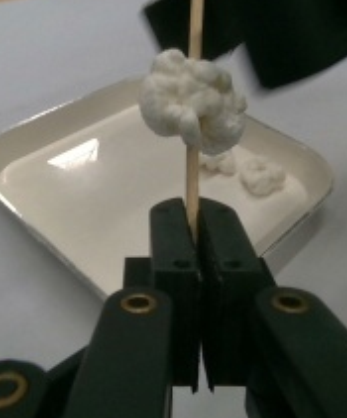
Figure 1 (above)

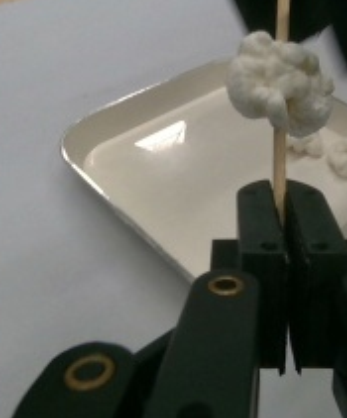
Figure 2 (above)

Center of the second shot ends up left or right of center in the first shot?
Left
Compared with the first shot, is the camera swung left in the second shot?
Yes
